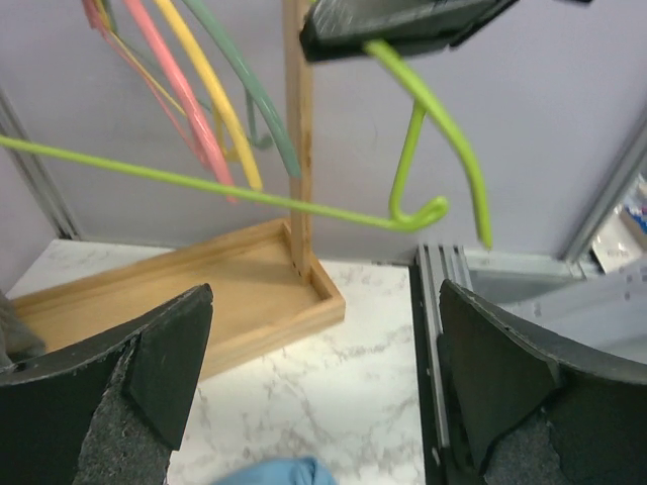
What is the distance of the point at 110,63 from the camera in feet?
1.93

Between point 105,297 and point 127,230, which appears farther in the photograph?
point 127,230

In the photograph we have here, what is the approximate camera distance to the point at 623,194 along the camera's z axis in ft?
2.15

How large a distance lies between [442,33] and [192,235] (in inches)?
28.87

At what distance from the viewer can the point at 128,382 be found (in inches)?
3.43

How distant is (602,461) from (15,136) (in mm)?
864

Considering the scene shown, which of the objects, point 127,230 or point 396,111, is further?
point 127,230

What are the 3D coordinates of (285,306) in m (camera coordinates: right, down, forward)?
(-0.074, 0.106, 0.673)

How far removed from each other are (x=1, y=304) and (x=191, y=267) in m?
0.27

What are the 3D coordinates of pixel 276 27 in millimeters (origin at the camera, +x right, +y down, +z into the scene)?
(-73, -299, 543)

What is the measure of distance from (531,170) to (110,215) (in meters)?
0.80

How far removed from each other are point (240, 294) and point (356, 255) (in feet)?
0.84

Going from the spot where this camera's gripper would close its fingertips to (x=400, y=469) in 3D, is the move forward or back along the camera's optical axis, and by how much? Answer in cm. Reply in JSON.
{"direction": "forward", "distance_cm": 34.9}

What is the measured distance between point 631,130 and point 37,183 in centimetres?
102.0

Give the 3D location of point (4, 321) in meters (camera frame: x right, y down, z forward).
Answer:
(-0.434, 0.104, 0.523)

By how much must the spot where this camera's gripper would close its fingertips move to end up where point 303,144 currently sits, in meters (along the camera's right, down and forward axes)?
(-0.032, -0.148, 0.367)

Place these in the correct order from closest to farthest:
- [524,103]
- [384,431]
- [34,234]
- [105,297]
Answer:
[384,431]
[524,103]
[105,297]
[34,234]

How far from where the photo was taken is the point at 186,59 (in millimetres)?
574

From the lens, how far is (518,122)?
612 mm

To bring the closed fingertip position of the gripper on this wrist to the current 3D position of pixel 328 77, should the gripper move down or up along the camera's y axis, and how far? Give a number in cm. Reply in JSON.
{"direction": "up", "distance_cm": 26.5}

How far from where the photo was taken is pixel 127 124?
2.157 ft

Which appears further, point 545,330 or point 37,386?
point 545,330

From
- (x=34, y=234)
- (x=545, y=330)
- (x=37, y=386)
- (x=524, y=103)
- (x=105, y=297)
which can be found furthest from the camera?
(x=34, y=234)

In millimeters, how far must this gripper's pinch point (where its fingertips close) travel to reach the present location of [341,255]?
670

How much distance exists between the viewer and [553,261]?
0.78 meters

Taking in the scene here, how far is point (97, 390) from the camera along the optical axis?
7.5 cm

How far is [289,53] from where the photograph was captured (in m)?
0.45
